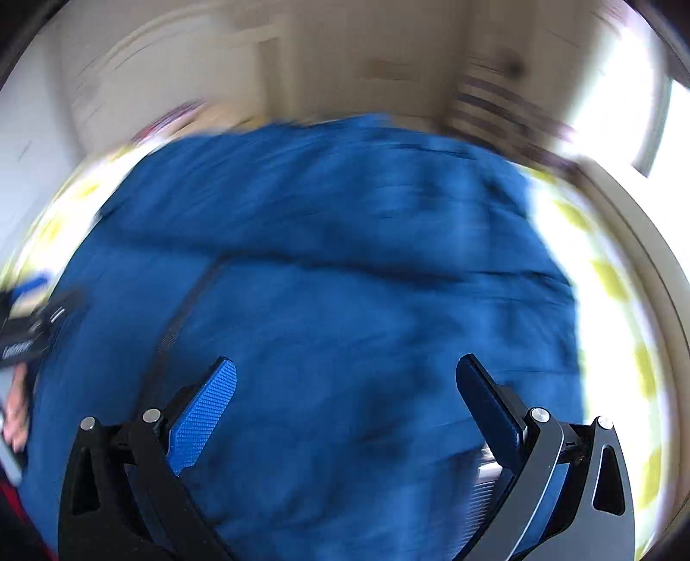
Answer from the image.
closer: the point at (323, 289) or the point at (257, 136) = the point at (323, 289)
the point at (368, 285) or the point at (429, 505) nearer camera = the point at (429, 505)
the point at (280, 166) z-depth = 0.230 m
sensor-to-point at (381, 134) distance = 0.275 m
lens-to-point at (244, 305) distance = 0.159 m
the point at (429, 505) ↔ the point at (257, 136) distance = 0.385 m
